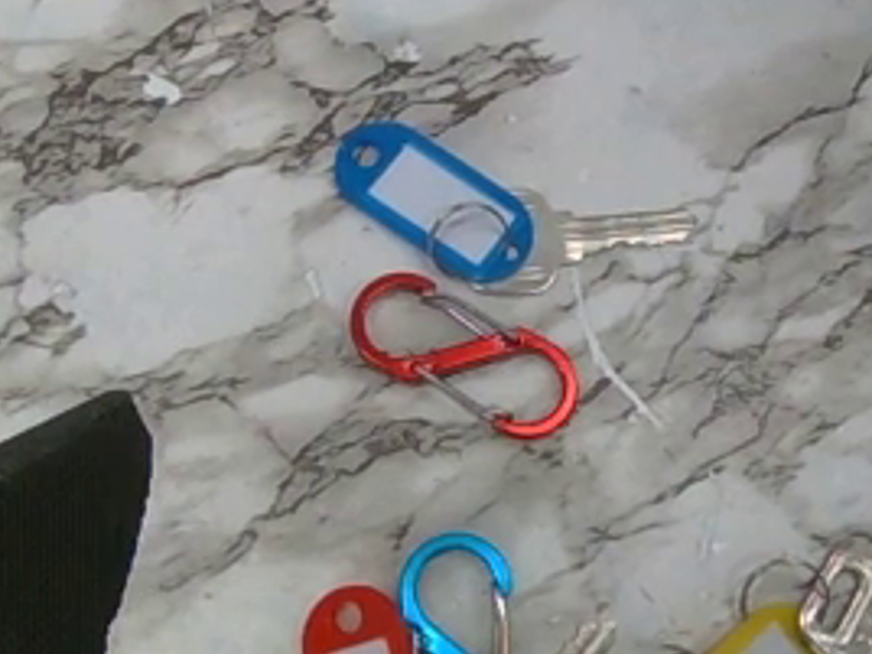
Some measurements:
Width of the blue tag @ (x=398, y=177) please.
Roughly 21 mm.
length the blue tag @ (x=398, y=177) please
Roughly 49 mm.
